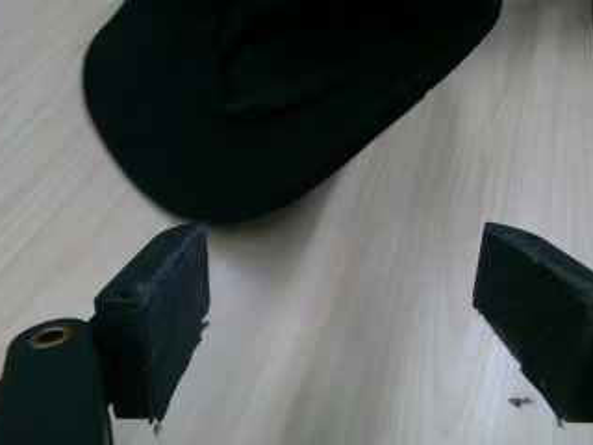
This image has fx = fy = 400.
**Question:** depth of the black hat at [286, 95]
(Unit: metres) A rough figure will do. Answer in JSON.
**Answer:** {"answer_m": 0.26}

